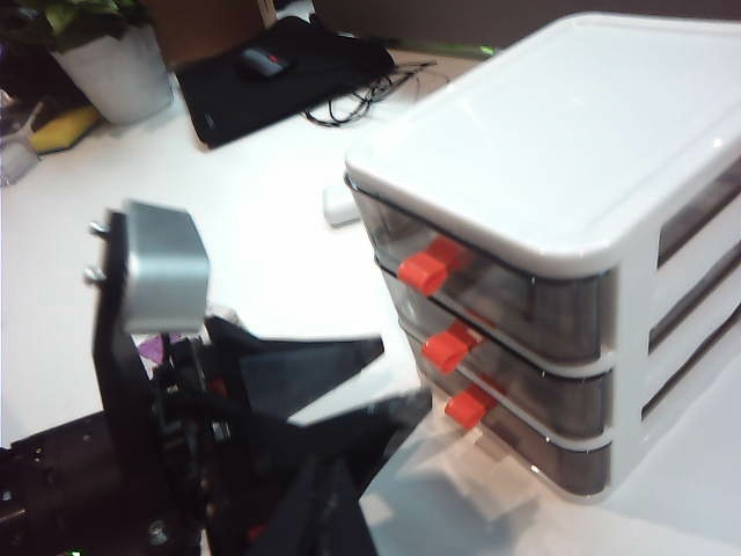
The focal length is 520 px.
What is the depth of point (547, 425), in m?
0.23
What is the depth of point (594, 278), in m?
0.16
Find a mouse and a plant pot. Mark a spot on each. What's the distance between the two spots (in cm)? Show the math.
Mouse: pixel (256, 60), depth ≈ 80.3 cm
Plant pot: pixel (119, 74), depth ≈ 81.8 cm
Difference across the image ≈ 21.5 cm
Depth difference = 81.8 - 80.3 = 1.5 cm
Distance = √(difference across the image² + depth difference²) = √(21.5² + 1.5²) = 21.6 cm
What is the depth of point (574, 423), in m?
0.22
